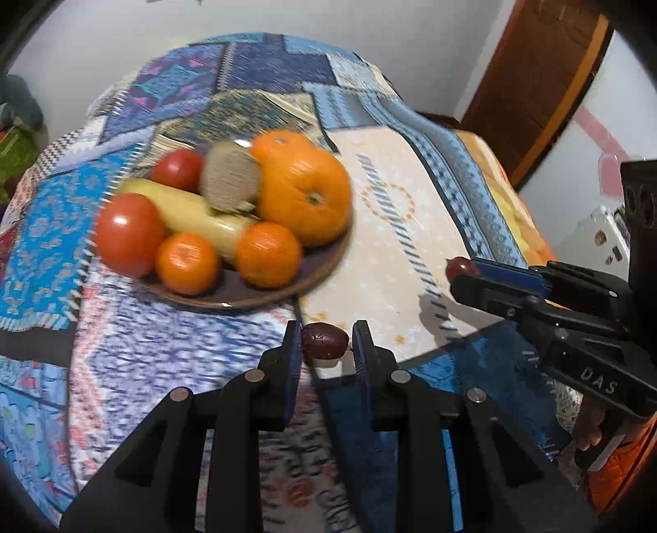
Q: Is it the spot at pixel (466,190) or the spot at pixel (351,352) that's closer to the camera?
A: The spot at pixel (351,352).
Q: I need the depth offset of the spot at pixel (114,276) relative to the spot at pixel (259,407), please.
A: 7.0 cm.
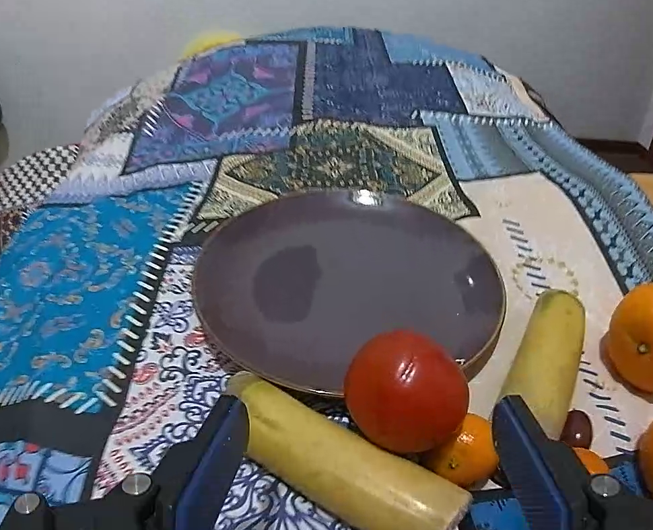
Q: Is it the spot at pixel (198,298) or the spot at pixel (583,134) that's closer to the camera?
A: The spot at pixel (198,298).
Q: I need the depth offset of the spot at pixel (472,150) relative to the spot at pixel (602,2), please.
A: -78.7 cm.
